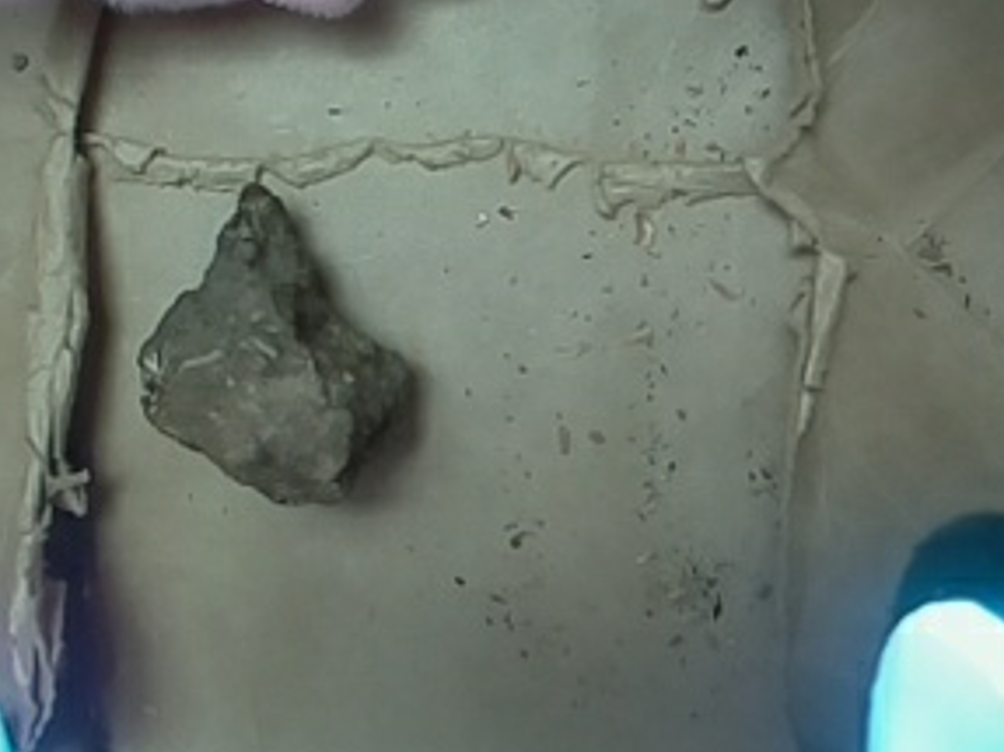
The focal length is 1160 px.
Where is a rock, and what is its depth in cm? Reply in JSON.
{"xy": [264, 379], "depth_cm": 14.6}
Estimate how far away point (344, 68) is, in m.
0.173
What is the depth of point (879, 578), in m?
0.160
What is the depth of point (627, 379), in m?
0.169
